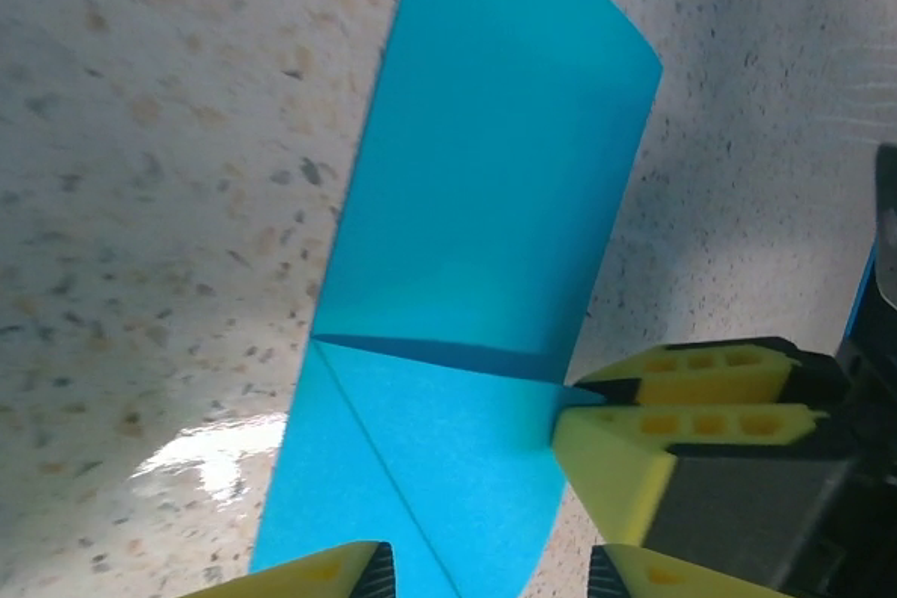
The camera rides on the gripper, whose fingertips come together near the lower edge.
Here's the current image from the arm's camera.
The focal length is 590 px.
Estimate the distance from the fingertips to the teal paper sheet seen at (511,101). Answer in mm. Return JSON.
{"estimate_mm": 103}

